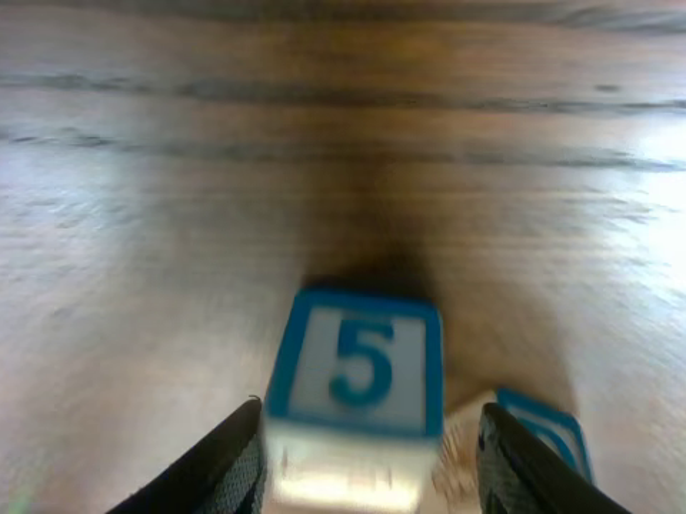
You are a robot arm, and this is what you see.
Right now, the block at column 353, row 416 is 2.2cm from the gripper tips.
